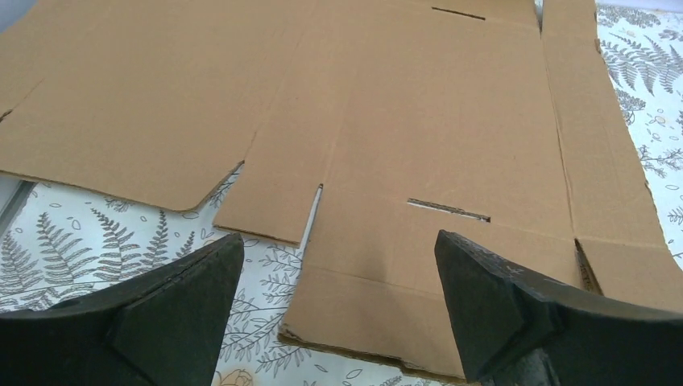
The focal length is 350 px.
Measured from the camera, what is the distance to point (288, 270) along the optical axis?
0.21m

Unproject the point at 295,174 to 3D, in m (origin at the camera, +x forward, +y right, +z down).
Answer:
(0.245, -0.033, -0.016)

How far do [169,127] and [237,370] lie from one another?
0.581 ft

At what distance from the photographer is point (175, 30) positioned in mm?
317

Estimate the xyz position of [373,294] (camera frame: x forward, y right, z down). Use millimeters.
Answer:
(202, 18, 57)

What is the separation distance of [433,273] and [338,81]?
0.595 ft

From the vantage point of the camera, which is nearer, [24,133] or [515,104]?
[24,133]

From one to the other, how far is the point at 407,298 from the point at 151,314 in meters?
0.15

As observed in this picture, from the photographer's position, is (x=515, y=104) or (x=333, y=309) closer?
(x=333, y=309)

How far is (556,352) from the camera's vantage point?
0.07m

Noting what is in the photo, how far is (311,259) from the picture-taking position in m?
0.22

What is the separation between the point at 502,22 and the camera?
0.37 meters

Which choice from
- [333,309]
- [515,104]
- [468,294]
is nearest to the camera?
[468,294]

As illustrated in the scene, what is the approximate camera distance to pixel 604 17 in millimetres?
411

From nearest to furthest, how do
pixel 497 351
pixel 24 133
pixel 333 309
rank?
1. pixel 497 351
2. pixel 333 309
3. pixel 24 133

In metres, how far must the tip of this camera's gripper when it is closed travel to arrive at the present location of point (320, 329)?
0.05

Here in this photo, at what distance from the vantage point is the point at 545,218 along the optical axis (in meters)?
0.24

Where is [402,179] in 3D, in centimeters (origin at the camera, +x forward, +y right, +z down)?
(25.3, 4.3, -1.2)

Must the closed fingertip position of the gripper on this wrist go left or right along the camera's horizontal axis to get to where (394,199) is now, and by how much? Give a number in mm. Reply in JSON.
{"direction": "right", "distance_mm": 38}

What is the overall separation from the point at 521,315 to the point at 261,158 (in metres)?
0.20

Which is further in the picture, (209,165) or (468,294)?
(209,165)

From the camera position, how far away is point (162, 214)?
0.23m

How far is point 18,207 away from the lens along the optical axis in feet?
0.72

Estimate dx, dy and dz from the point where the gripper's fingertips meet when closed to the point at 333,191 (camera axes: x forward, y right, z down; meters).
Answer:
(0.093, -0.005, -0.022)

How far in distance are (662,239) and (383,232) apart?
19.2 cm

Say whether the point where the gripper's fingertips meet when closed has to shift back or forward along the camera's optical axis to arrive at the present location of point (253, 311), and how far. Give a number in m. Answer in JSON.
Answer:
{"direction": "forward", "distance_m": 0.050}

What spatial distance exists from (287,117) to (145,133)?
0.341 feet
